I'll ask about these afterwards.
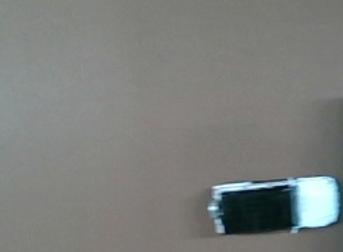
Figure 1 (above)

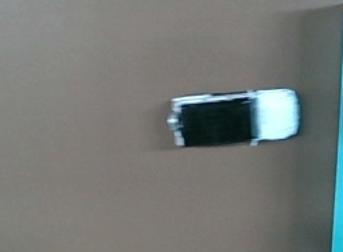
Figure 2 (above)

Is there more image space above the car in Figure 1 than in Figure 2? Yes
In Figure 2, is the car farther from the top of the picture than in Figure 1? No
